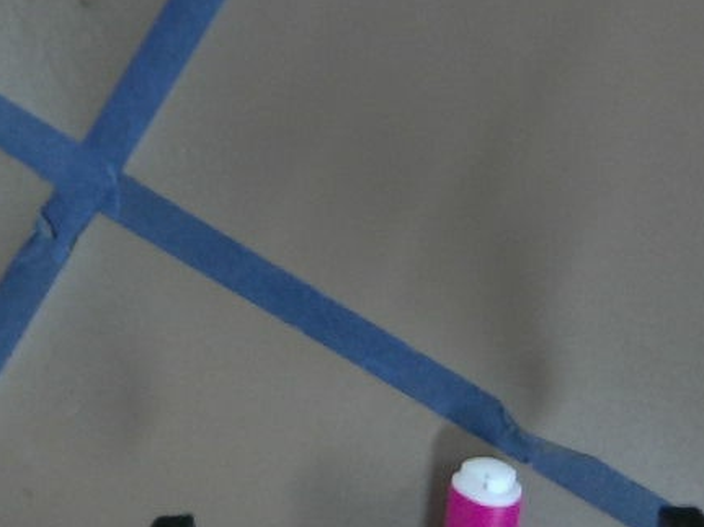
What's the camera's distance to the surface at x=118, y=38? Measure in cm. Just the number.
15.8

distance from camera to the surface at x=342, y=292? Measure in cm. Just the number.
16.6

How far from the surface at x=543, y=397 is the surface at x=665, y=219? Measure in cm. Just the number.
4.8

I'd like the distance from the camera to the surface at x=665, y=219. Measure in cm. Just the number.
16.5

